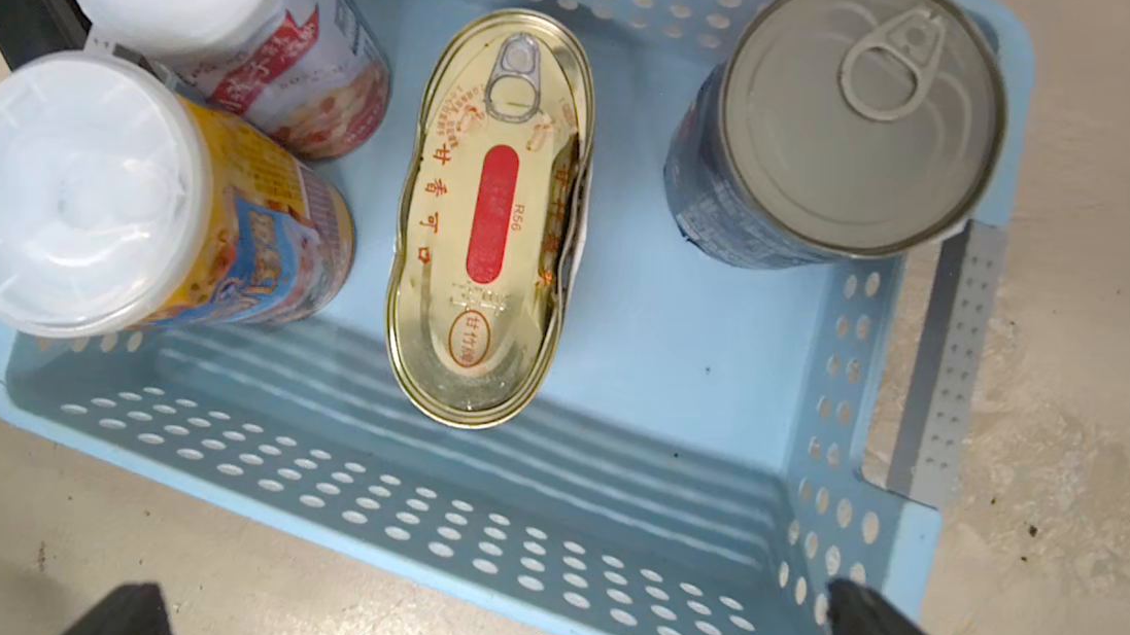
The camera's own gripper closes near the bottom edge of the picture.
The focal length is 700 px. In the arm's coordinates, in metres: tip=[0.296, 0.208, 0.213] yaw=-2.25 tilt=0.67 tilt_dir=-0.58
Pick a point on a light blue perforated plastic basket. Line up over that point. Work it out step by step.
Light blue perforated plastic basket: pixel (583, 544)
Going straight down, the gripper lands at: (528, 469)
Offset right in the picture: about 0.022 m
Offset up in the picture: about -0.025 m
Picture right, in the arm's axes = (cos(yaw), sin(yaw)) = (cos(-2.25), sin(-2.25)) = (-0.628, -0.778)
Picture up, in the arm's axes = (-sin(yaw), cos(yaw)) = (0.778, -0.628)
Move = offset right * picture right + offset up * picture up = 0.022 * (-0.628, -0.778) + (-0.025) * (0.778, -0.628) = (-0.033, -0.001) m
Goal = tip + move = (0.296, 0.208) + (-0.033, -0.001) = (0.263, 0.207) m
Length of the move = sqrt((-0.033)^2 + (-0.001)^2) = 0.033 m
Lined up before moving (within 0.02 m)? 0.033 >= 0.02, so no
